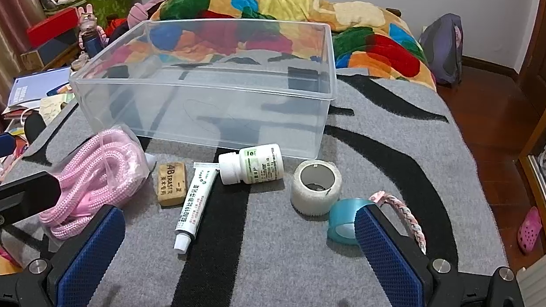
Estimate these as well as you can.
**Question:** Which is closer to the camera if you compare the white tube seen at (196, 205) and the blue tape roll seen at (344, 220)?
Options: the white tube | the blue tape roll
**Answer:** the blue tape roll

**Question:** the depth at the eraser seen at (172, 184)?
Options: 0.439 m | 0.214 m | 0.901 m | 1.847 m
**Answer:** 0.214 m

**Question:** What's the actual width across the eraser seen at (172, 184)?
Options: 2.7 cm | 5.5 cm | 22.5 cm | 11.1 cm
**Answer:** 2.7 cm

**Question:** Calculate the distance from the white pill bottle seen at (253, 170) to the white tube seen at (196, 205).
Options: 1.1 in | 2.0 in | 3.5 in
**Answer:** 2.0 in

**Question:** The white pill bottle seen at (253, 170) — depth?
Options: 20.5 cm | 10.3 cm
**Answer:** 20.5 cm

